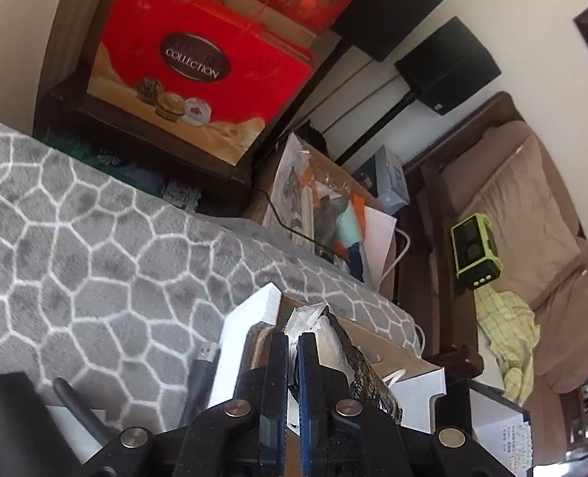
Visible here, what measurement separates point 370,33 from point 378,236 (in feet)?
1.49

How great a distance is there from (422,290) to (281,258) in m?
0.48

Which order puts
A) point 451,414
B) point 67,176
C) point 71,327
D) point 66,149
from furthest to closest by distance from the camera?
point 66,149, point 451,414, point 67,176, point 71,327

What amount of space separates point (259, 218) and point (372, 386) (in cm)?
39.7

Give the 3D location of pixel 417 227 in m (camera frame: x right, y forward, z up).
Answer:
(0.314, 0.805, 0.032)

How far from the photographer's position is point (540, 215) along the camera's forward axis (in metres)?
0.82

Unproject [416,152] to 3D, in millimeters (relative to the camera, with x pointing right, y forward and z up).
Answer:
(410, 1039, 295)

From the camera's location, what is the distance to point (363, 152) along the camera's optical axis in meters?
1.07

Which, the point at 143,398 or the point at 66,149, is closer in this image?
the point at 143,398

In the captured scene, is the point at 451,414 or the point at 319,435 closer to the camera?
the point at 319,435

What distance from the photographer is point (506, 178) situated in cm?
78.5

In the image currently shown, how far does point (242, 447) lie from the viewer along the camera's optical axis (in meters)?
0.07

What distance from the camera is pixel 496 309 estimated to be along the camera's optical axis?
763 millimetres

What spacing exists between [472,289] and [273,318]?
549mm

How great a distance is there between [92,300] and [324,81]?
2.402ft

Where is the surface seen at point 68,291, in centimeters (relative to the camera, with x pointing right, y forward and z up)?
(-14.0, 16.9, -3.1)

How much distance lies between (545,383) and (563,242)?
111.1 centimetres

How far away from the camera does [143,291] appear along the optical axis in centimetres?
20.2

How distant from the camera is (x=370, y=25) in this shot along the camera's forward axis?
54.4 centimetres

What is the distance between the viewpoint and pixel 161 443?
0.06m

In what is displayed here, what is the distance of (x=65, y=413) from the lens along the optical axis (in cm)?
13.1

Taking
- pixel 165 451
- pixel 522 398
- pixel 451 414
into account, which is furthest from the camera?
pixel 522 398
